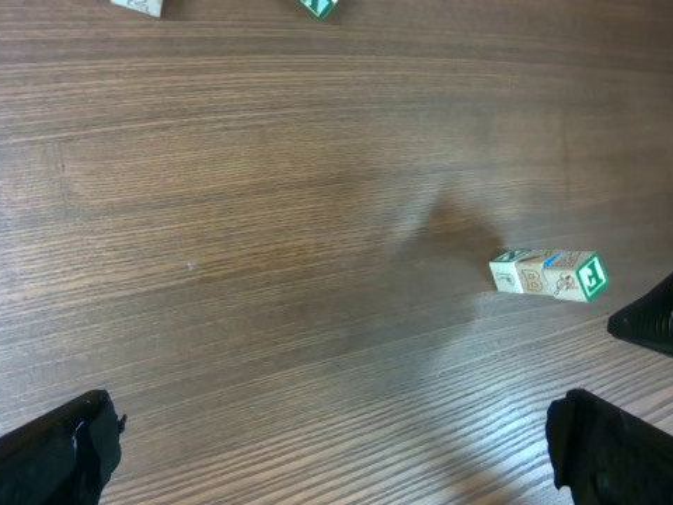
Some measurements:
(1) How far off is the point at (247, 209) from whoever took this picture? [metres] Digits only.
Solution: 0.329
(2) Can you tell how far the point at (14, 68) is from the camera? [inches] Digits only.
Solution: 10.8
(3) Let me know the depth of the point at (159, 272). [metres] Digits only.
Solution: 0.306
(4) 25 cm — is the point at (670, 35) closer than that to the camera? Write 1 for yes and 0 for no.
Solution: 0
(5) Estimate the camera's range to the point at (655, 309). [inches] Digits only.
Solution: 12.3
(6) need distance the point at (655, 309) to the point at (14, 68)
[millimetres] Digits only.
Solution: 446
